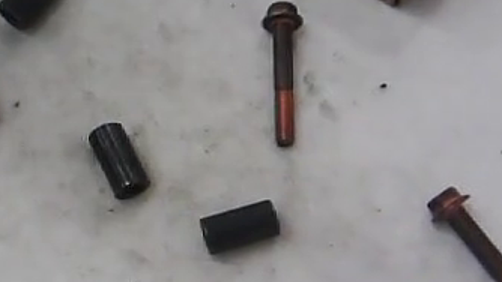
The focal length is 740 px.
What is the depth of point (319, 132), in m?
0.36
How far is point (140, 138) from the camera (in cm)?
36.5
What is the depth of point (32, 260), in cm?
34.5
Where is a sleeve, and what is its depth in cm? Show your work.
Pixel: (239, 225)
Opposite edges: (203, 238), (277, 217)
Apparent size = √((277 − 203)² + (238 − 217)²) = 77 px
Actual size ≈ 3.5 cm
Distance from the camera = focal length × actual size ÷ apparent size = 740 × 3.5 ÷ 77 = 33.6 cm
